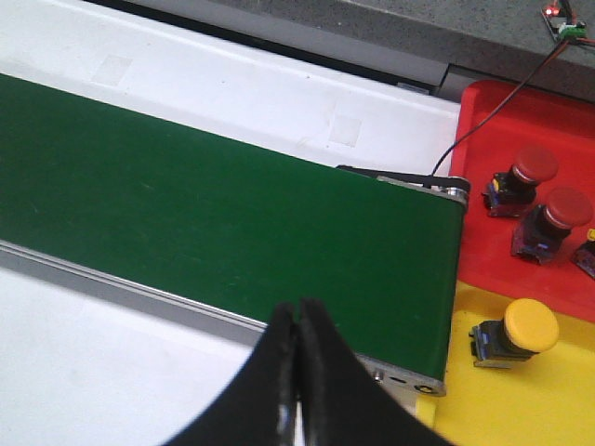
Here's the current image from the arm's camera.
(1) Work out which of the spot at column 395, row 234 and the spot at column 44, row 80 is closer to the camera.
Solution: spot at column 395, row 234
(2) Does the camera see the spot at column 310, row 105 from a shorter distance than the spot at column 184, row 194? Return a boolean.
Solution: false
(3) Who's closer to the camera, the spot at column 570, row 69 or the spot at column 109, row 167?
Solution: spot at column 109, row 167
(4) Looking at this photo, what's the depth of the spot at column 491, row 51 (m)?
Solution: 0.466
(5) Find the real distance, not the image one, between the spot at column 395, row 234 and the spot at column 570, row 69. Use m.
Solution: 0.268
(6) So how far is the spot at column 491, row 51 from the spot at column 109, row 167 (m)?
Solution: 0.383
